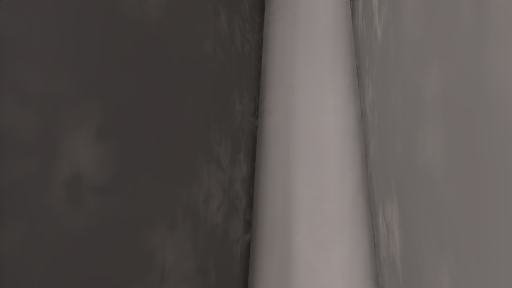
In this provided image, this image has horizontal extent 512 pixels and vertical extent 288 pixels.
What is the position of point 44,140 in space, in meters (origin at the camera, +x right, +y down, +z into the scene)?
(-0.096, -0.002, 0.111)

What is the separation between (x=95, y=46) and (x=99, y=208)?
0.297ft

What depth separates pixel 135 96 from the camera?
16.3 centimetres

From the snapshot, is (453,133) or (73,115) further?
(73,115)

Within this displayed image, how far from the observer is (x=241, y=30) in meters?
0.362

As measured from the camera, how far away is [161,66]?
18.9 cm

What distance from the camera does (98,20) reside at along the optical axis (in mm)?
140

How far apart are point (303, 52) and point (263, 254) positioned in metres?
0.335

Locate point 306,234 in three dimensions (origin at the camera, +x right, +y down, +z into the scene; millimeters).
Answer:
(67, 121, 326)

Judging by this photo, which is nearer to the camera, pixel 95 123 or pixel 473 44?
pixel 473 44

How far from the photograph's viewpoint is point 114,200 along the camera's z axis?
0.143 m

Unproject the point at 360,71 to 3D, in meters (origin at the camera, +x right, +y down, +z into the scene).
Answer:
(0.142, -0.098, 0.332)

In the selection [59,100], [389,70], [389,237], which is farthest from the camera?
[389,237]

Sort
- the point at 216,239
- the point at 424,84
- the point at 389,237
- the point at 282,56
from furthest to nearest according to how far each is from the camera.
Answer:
1. the point at 282,56
2. the point at 216,239
3. the point at 389,237
4. the point at 424,84

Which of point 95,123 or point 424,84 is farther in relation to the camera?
point 95,123

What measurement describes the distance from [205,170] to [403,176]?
0.169 m

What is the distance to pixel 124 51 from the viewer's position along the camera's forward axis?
15.7 centimetres

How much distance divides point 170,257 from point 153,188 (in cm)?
5.7

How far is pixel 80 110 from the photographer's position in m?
0.127

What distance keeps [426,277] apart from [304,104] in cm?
31.0

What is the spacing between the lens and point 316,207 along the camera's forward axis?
33.4 cm

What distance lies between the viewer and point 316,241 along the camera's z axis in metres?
0.319

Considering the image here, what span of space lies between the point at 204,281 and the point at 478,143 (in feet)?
0.771
